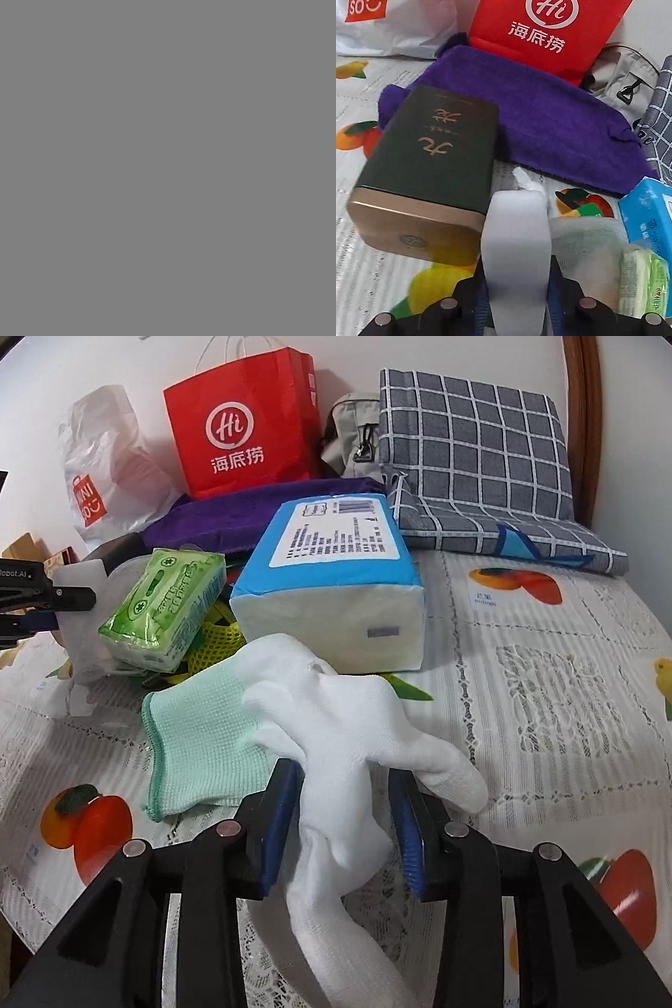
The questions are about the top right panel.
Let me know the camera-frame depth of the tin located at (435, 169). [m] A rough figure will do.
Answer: It's roughly 0.12 m from the lens.
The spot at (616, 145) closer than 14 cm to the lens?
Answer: no
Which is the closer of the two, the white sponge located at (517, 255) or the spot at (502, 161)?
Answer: The white sponge located at (517, 255), I think.
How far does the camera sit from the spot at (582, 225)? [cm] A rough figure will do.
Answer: I'd say 14 cm.
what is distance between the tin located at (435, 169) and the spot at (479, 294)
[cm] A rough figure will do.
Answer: They're about 7 cm apart.
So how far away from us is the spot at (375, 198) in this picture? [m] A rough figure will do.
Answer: Roughly 0.09 m.
